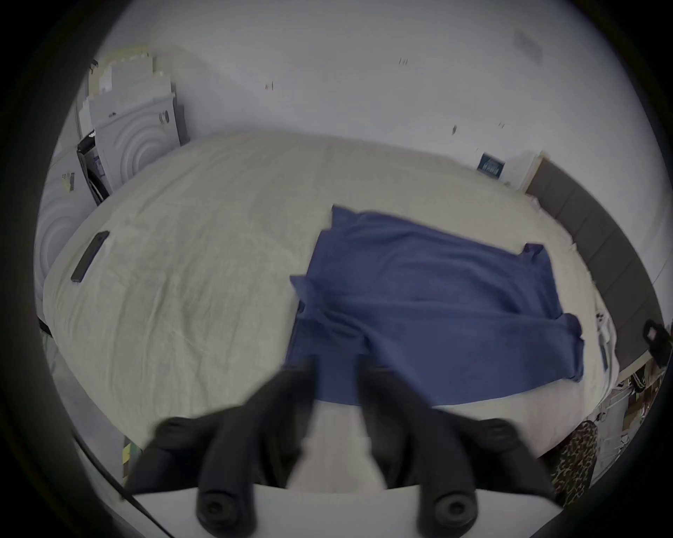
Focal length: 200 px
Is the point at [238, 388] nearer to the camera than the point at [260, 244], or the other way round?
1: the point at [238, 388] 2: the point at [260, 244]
1: the point at [238, 388]
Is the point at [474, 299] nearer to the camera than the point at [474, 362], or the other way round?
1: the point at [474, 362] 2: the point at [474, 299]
1: the point at [474, 362]
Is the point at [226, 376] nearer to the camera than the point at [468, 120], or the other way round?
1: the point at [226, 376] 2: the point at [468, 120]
1: the point at [226, 376]
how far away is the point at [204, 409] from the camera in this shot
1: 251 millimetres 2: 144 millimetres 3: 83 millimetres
2: 144 millimetres
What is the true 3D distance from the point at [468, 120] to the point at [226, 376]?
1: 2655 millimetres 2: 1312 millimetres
2: 1312 millimetres
